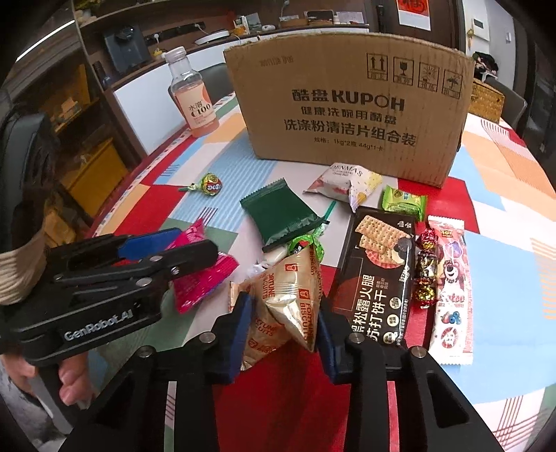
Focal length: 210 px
**Depth of pixel [450, 218] from the viewer?**
Around 15.5 centimetres

**How far is the pink cartoon-bear candy stick located at [452, 289] from me, looking through this camera?**
Around 11.7 centimetres

**Is the black cracker pack located at [379, 278] out past 28 centimetres from the camera?**
No

**From the gold fortune biscuit bag located at [285, 299], how far is the black cracker pack located at [379, 278]?**
Around 7.5 centimetres

**Camera distance of the gold fortune biscuit bag located at [285, 299]?**
Around 9.3 centimetres

**What's the camera's distance to pixel [157, 88]?**
Around 71.2 centimetres

